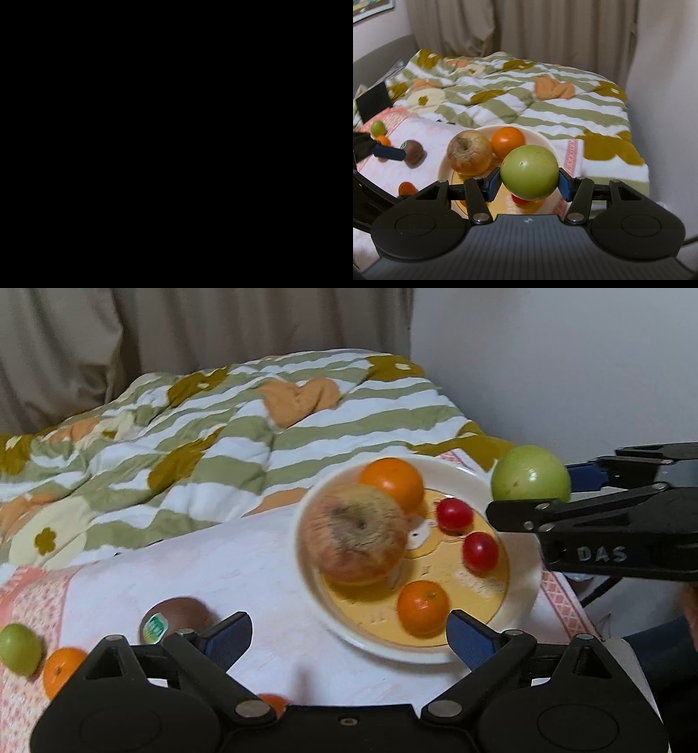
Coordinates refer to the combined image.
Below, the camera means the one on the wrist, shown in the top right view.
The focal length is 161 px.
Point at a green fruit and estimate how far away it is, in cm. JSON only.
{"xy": [530, 171], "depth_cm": 11.4}
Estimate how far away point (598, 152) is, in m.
0.41
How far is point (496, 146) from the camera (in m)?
0.25
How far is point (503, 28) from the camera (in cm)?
113.1
